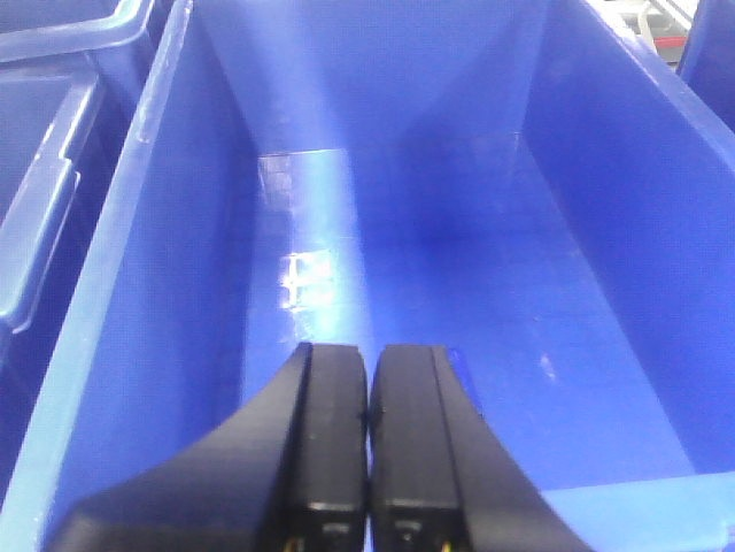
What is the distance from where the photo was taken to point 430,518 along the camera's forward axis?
0.072 meters

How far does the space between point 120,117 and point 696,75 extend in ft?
1.709

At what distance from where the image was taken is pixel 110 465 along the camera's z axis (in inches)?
9.50

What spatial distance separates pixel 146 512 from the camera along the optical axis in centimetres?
6.1

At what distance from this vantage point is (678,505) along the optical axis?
18.4 centimetres

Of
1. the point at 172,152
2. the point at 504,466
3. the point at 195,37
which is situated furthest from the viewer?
the point at 195,37

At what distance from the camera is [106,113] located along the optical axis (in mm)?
421

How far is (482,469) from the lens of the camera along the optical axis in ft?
0.256

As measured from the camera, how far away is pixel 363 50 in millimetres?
537

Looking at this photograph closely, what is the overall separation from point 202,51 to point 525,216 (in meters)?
0.321

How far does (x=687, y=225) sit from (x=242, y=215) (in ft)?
1.199

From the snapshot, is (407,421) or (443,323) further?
(443,323)

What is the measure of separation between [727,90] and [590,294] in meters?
0.230

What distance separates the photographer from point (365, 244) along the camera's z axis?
50.6cm

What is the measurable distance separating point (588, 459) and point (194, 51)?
16.62 inches

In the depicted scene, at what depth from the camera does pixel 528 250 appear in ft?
1.595

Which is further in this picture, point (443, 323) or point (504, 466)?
point (443, 323)

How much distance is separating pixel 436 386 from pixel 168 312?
264 millimetres

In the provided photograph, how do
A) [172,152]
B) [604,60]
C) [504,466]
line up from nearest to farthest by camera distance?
[504,466] < [172,152] < [604,60]

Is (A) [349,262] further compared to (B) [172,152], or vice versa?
(A) [349,262]

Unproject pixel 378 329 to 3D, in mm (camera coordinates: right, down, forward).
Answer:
(18, 60, 434)

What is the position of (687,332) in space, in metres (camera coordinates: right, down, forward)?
(0.204, 0.050, 0.350)

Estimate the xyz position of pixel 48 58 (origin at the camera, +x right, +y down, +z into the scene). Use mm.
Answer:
(-225, -142, 420)
